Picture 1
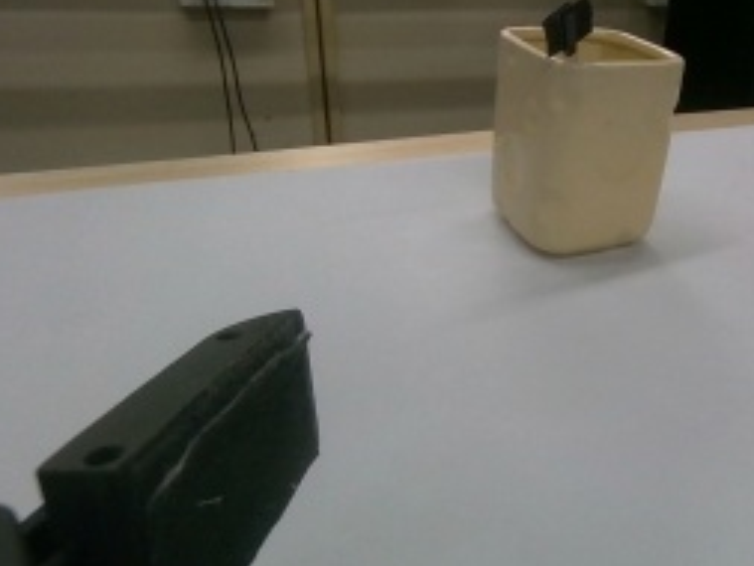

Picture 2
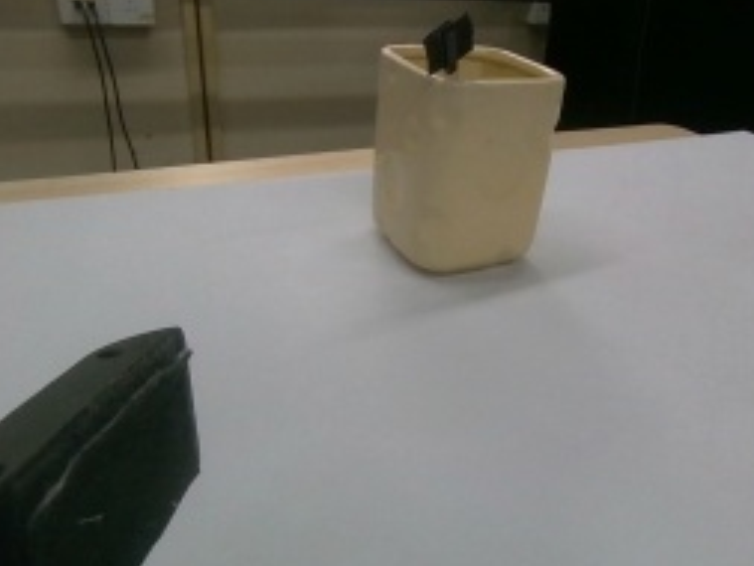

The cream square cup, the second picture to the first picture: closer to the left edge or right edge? right edge
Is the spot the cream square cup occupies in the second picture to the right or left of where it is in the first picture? left
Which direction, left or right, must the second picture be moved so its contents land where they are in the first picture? right
